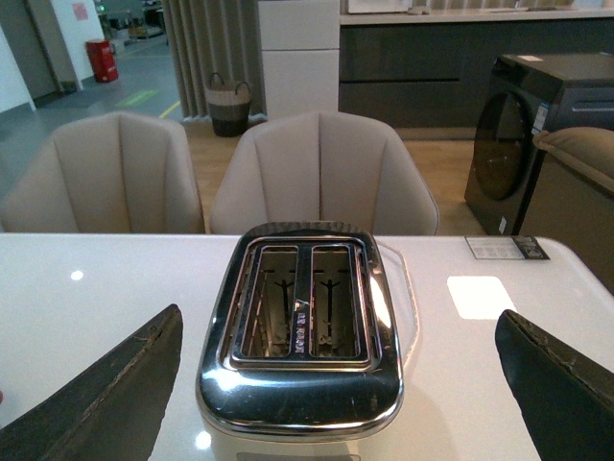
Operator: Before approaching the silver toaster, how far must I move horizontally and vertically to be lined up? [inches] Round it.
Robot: Left 0 inches, down 6 inches.
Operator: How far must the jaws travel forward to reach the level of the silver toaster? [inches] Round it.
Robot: 6 inches.
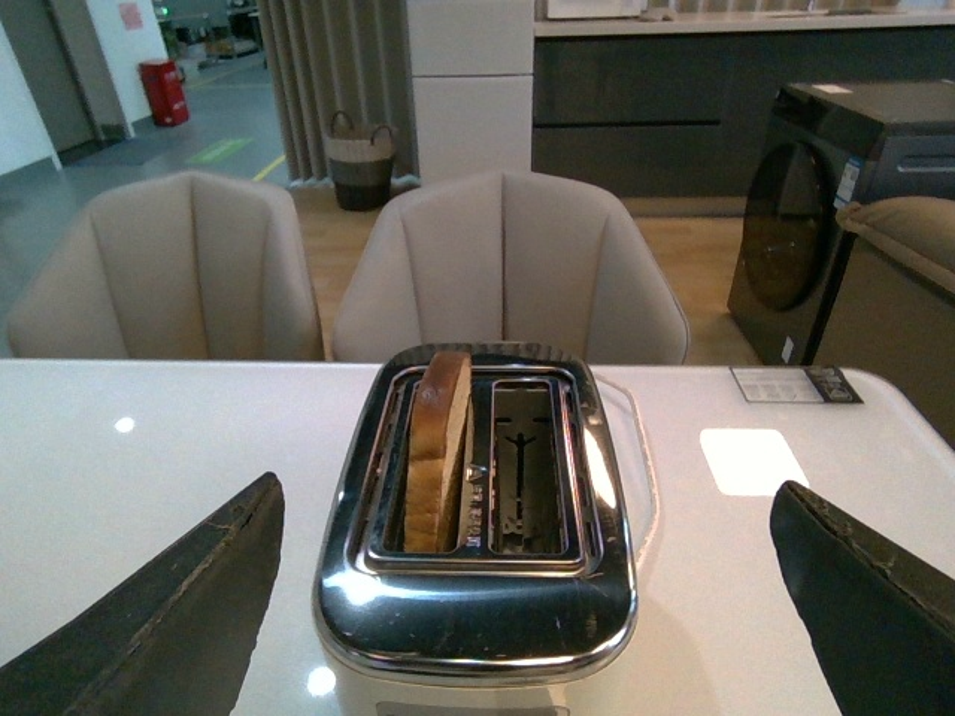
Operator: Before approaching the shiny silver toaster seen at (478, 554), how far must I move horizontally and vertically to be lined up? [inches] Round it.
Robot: Left 0 inches, down 6 inches.
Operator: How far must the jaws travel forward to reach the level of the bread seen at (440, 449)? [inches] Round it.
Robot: 6 inches.
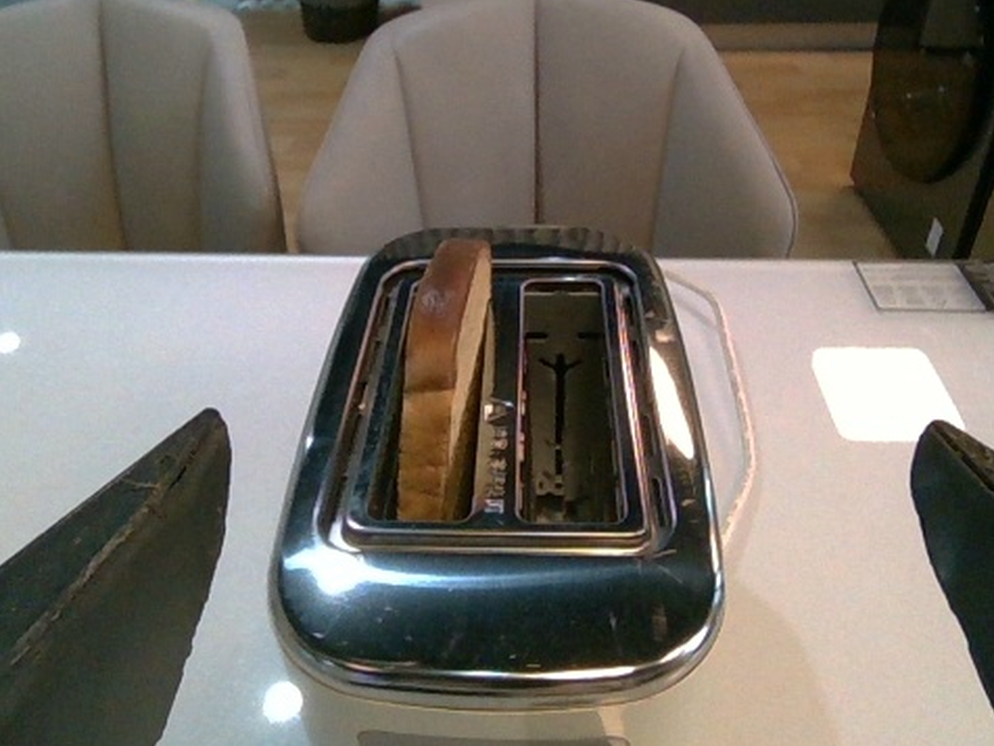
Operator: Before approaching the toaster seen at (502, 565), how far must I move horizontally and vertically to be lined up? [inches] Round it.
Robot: Left 0 inches, down 6 inches.
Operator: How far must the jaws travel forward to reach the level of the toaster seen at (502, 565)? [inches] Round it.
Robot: 4 inches.
